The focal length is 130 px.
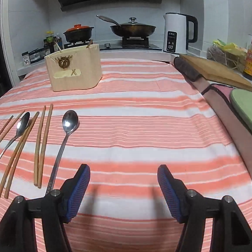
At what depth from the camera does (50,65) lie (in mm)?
332

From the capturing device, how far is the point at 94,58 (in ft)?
1.193

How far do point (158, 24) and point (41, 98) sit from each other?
1.159 metres

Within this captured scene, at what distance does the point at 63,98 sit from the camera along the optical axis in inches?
13.49

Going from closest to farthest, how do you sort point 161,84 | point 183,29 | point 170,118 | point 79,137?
point 79,137 → point 170,118 → point 161,84 → point 183,29

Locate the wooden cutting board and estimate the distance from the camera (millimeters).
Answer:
(219, 71), 317 millimeters

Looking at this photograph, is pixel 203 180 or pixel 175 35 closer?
pixel 203 180

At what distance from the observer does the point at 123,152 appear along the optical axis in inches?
7.70

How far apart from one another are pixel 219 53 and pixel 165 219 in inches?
30.91

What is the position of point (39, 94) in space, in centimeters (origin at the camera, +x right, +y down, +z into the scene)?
(-29.3, -10.8, 38.0)

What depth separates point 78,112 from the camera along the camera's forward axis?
11.15 inches

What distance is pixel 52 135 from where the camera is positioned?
228mm

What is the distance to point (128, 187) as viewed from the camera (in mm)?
153

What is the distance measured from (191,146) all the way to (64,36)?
1.429 m

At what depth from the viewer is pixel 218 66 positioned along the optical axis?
39.0 centimetres

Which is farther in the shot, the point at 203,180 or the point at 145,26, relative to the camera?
the point at 145,26

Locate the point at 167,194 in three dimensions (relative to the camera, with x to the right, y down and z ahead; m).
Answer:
(0.032, 0.051, 0.087)

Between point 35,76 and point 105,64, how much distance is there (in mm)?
410
